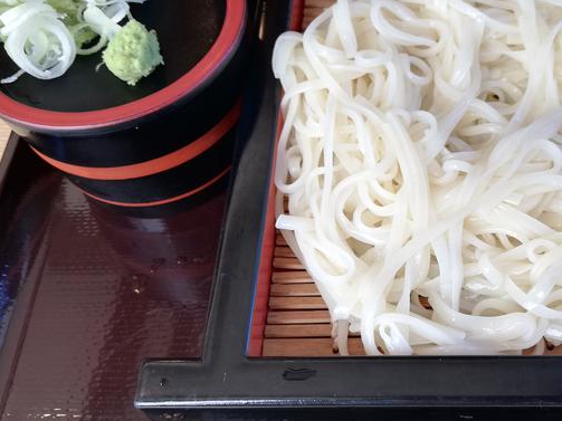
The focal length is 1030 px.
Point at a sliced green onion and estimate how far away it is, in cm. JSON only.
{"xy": [70, 1], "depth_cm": 35.7}
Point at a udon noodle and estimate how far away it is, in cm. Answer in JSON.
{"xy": [507, 163], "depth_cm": 35.5}
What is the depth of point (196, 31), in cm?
37.4
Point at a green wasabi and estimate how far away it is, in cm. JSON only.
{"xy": [133, 53], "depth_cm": 34.5}
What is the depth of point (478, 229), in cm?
35.6
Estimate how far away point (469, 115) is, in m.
0.38
